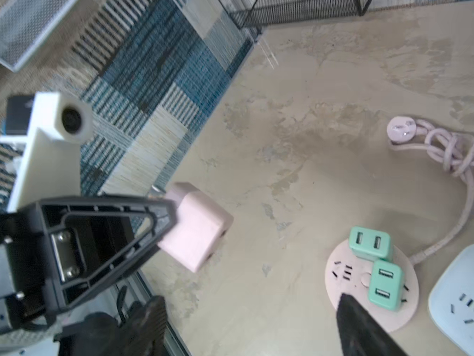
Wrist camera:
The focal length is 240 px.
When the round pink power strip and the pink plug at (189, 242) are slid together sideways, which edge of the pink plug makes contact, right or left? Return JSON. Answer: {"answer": "right"}
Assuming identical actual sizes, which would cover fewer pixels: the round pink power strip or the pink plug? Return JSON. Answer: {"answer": "the round pink power strip"}
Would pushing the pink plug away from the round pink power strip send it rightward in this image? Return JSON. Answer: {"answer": "no"}
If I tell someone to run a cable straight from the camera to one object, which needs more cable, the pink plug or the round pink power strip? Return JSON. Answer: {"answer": "the round pink power strip"}
